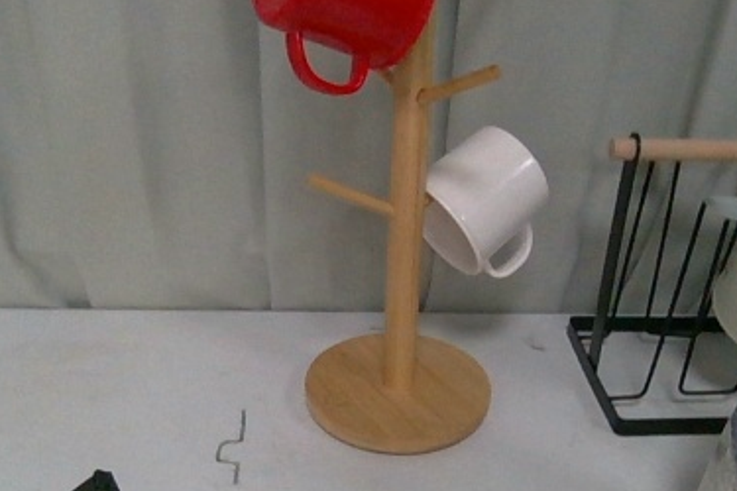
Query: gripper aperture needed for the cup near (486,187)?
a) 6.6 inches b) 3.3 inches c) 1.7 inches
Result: b
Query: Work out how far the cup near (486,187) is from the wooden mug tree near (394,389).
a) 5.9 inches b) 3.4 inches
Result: a
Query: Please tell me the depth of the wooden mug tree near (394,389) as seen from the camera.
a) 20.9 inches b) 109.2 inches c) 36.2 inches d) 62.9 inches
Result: a
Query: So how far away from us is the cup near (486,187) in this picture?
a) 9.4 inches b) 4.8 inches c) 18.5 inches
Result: c
